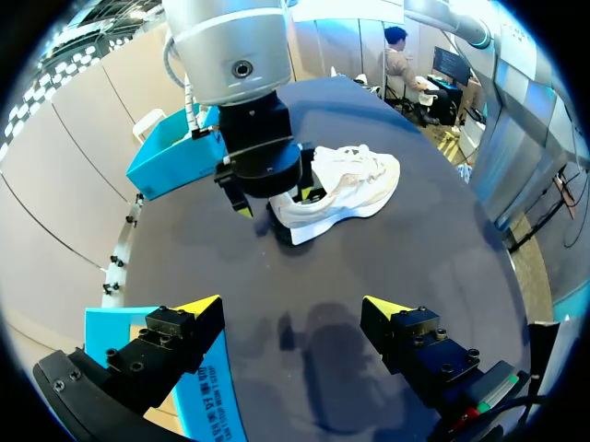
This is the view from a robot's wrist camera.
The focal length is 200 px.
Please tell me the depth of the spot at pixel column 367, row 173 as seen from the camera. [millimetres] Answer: 304 mm
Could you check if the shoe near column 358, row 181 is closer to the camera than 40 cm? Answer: yes
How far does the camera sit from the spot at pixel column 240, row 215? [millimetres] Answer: 421 mm
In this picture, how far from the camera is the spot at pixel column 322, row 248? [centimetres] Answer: 34.7 cm
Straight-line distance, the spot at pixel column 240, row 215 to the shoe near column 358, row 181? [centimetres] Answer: 25.9 cm
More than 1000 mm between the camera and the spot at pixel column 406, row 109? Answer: yes
